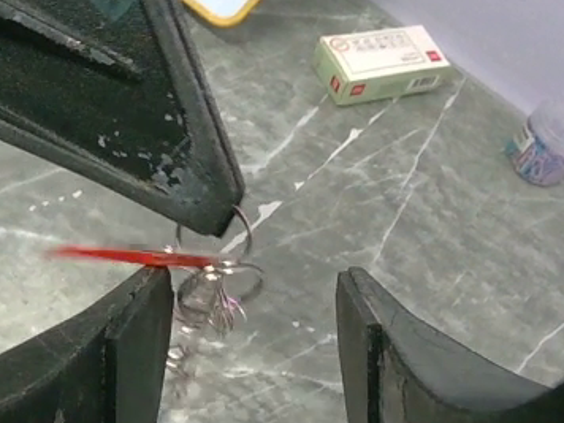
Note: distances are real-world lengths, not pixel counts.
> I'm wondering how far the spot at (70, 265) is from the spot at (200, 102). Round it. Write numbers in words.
twelve inches
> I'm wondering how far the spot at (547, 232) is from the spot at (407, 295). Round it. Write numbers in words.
six inches
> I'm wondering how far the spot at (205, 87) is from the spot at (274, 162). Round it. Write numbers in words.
fourteen inches
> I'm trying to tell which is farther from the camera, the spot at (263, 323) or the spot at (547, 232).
the spot at (547, 232)
